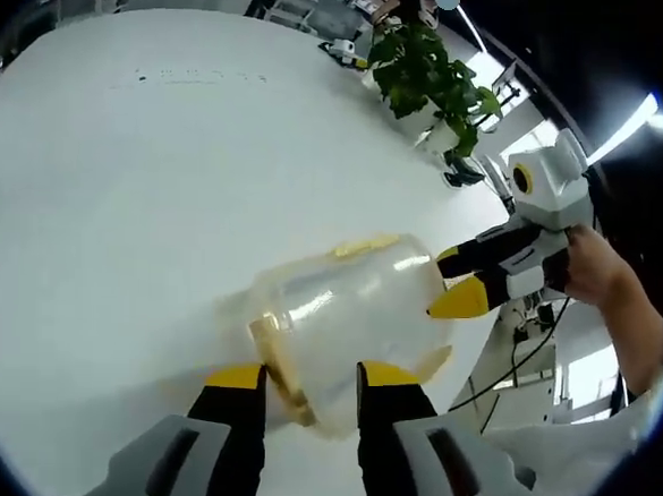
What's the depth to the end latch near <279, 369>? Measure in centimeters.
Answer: Around 10.5 centimeters
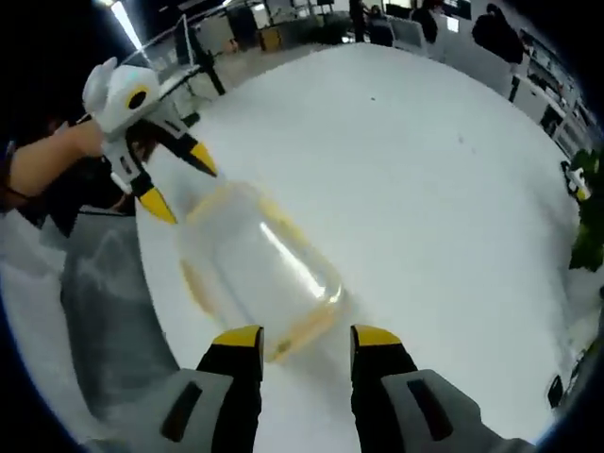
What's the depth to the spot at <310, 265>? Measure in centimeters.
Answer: Around 22.9 centimeters
